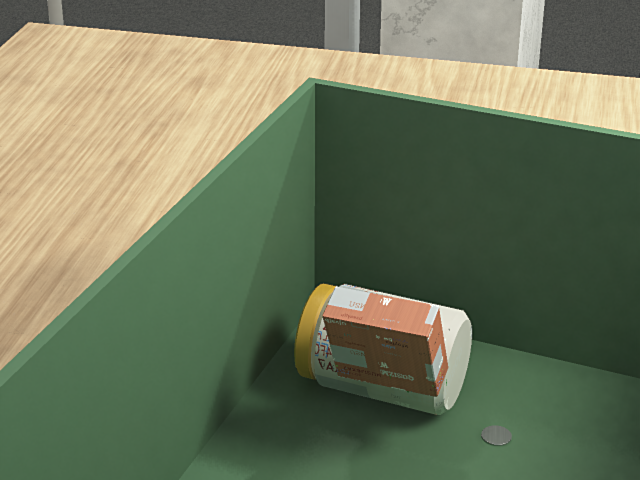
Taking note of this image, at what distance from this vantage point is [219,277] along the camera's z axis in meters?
1.012

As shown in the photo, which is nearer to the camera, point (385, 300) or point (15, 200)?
point (385, 300)

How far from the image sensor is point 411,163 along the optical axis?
1118 millimetres

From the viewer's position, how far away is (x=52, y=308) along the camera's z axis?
4.014 feet

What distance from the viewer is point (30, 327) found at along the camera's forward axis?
119.7 centimetres

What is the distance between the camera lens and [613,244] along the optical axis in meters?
1.081

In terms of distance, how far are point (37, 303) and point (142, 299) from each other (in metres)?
0.360

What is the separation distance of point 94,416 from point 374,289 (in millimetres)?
385

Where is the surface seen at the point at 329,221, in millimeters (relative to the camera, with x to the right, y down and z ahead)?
(8, -16, 1178)

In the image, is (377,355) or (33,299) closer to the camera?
(377,355)

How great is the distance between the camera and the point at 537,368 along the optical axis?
114.2 cm

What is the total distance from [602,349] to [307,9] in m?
3.310

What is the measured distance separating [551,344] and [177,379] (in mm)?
345

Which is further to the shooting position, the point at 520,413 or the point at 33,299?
the point at 33,299

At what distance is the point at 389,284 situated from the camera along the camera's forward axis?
1.185 meters

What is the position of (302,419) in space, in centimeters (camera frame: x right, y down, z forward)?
(-1.4, 14.3, 108.1)

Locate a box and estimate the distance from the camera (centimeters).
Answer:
[386,341], 98.2 centimeters

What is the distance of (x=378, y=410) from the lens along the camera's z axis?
3.581 feet
